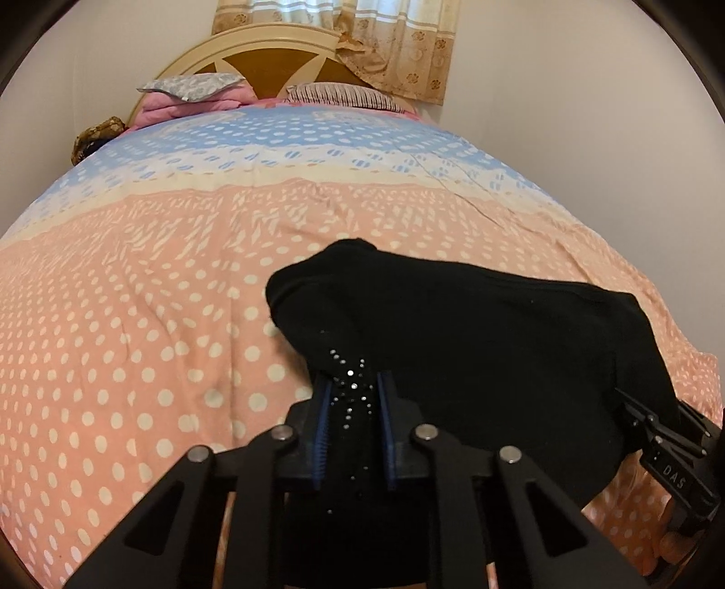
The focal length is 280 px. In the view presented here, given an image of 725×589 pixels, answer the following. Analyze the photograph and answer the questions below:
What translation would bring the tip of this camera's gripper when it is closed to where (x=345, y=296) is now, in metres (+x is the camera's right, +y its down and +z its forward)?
(-0.004, -0.041, 0.008)

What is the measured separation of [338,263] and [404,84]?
1.796 metres

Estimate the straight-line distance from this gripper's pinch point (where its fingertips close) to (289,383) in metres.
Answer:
0.035

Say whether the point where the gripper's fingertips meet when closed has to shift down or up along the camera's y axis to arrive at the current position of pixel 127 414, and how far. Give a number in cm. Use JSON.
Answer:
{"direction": "down", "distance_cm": 2.4}

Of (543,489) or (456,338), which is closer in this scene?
(543,489)

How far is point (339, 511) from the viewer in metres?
0.077

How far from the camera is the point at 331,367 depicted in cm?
11.5

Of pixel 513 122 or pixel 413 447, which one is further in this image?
pixel 513 122

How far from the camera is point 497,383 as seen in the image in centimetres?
12.4

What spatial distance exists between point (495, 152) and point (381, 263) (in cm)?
201.7

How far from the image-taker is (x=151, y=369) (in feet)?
0.434

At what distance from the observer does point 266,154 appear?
40.4 cm

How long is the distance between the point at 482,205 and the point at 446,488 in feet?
1.296

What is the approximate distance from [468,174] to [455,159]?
11.0 centimetres

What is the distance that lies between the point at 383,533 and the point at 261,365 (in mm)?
104

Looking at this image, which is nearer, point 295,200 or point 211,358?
point 211,358

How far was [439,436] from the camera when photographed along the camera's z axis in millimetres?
75

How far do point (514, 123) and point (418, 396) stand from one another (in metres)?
2.008

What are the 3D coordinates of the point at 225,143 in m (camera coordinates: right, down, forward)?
(-0.263, -0.339, 0.451)

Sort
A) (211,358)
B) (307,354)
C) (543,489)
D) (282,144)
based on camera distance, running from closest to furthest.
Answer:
(543,489) < (307,354) < (211,358) < (282,144)

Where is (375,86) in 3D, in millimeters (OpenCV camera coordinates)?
(128, -1333, 1261)

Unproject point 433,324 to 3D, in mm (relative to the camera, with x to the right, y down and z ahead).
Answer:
(41, 8, 139)

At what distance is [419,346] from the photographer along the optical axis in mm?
131

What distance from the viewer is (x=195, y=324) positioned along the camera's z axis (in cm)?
15.8

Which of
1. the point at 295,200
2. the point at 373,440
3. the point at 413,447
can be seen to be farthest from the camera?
the point at 295,200

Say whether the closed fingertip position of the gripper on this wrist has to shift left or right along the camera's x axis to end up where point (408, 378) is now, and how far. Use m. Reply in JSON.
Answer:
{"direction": "right", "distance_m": 0.025}

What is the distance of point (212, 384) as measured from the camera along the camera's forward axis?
13.2 cm
